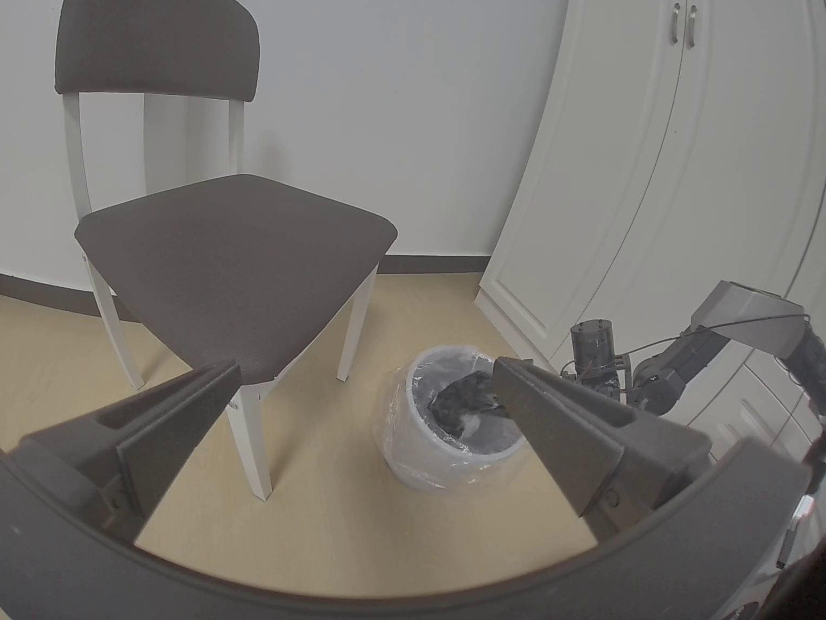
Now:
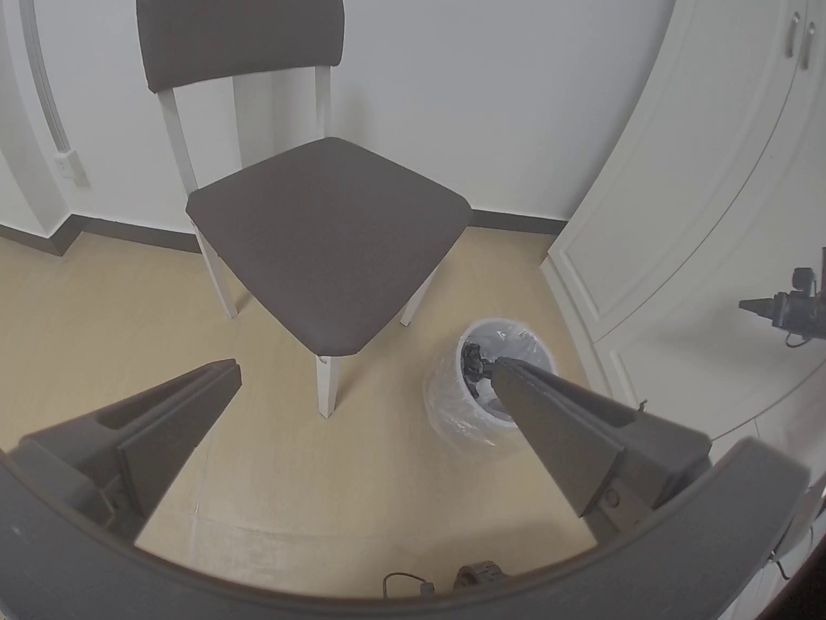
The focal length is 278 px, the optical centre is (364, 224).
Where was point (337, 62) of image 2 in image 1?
[251, 97]
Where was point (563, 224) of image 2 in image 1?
[487, 258]
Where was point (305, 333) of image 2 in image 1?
[201, 356]
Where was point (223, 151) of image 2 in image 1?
[127, 183]
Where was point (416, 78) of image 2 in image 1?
[330, 124]
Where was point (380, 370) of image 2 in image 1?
[321, 435]
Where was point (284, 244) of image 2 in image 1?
[182, 261]
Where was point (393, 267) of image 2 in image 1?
[312, 279]
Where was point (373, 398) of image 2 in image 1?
[318, 469]
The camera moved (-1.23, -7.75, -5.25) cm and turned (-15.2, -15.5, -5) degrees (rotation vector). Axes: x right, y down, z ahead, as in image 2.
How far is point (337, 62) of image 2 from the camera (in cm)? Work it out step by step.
In image 1: (251, 97)
Lens distortion: too large to triangulate
Depth ~ 53.1 cm
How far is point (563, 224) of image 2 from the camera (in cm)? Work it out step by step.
In image 1: (487, 258)
Lens distortion: too large to triangulate
Depth ~ 114.0 cm
